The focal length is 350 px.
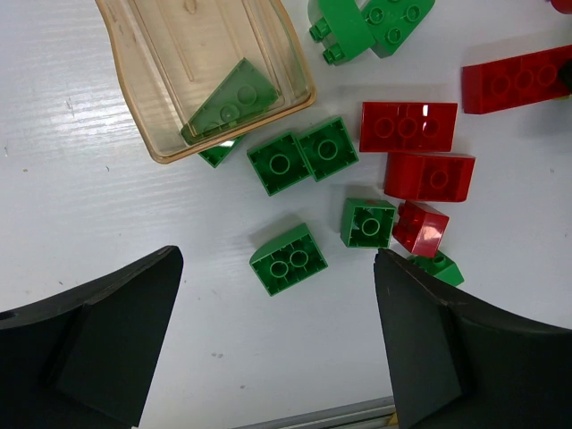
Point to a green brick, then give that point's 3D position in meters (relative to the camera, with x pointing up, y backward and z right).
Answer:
(288, 259), at (-0.030, -0.249, 0.002)

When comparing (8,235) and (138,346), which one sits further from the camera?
(8,235)

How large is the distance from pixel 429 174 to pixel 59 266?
10.66 inches

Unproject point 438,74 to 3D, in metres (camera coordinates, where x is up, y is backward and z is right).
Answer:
(0.099, -0.240, 0.105)

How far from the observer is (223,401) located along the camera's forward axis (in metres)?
0.308

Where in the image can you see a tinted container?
(295, 85)

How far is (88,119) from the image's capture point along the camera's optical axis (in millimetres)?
223

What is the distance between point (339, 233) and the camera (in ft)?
0.882

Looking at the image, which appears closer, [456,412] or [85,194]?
[456,412]

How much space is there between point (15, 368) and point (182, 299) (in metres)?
0.214

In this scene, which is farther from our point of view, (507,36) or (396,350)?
(507,36)

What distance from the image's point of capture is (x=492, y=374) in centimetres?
5.9

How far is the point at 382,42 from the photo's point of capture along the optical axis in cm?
21.2

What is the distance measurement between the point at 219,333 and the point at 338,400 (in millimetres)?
133

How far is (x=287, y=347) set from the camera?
29.7 centimetres

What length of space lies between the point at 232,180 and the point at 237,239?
0.144 ft

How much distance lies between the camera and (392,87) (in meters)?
0.239

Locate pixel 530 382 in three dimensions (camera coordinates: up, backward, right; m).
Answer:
(-0.026, -0.054, 0.038)

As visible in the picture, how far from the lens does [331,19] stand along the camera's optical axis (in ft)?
0.635
